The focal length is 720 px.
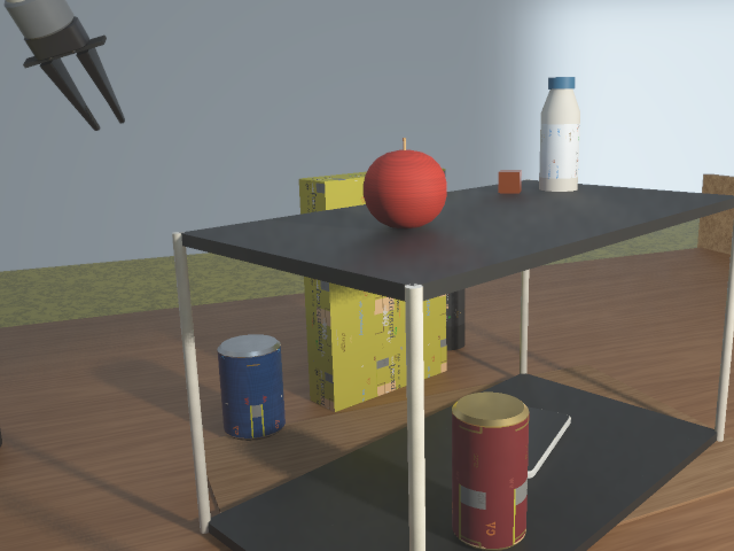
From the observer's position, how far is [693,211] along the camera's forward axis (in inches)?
26.49

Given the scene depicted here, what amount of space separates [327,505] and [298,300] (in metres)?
0.803

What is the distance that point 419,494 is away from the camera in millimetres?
447

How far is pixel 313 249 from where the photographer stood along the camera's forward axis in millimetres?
534

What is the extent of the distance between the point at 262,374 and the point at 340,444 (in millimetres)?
122

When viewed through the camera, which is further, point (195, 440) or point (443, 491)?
point (443, 491)

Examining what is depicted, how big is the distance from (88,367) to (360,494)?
1.961 ft

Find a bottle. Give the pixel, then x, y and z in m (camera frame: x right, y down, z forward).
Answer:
(560, 137), at (0.219, -0.157, 0.808)

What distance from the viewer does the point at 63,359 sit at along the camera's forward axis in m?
1.174

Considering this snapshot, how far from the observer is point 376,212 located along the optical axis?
1.943 ft

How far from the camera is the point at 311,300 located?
3.066 feet

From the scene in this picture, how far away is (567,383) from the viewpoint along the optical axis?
99.4cm

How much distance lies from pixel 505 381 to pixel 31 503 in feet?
1.915

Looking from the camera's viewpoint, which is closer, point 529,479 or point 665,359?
point 529,479

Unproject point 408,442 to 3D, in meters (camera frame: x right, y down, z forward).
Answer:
(0.026, 0.102, 0.442)

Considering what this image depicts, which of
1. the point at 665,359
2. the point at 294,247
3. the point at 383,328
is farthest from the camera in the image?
the point at 665,359

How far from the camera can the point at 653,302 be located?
1.379 metres

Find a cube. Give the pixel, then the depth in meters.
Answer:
(509,181), 0.815 meters

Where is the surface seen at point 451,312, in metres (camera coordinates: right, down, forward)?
(0.134, 0.059, 1.138)

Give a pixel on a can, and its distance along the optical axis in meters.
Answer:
[251, 387], 0.845 meters
